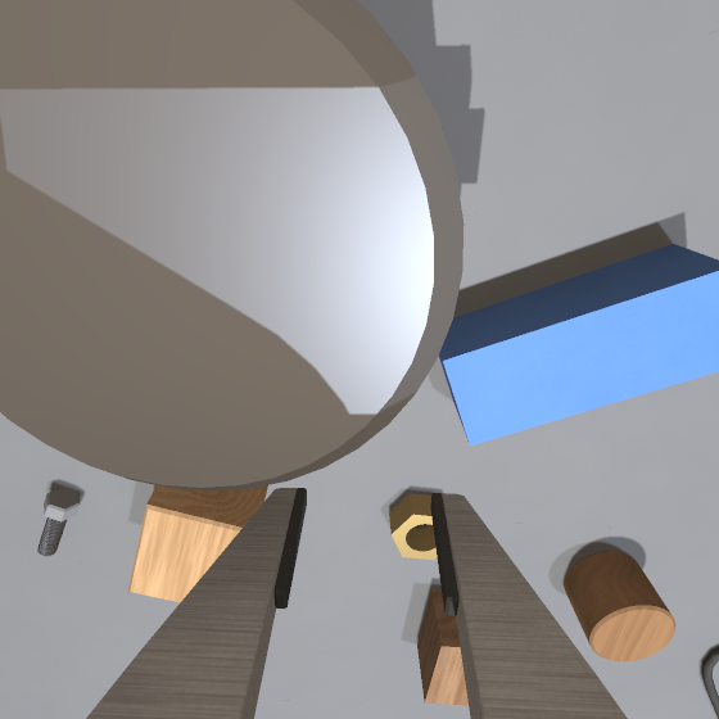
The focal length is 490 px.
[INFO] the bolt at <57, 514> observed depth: 0.208 m
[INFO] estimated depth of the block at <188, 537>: 0.186 m
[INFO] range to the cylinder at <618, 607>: 0.214 m
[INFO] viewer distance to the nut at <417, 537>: 0.227 m
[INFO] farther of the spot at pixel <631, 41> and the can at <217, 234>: the spot at pixel <631, 41>
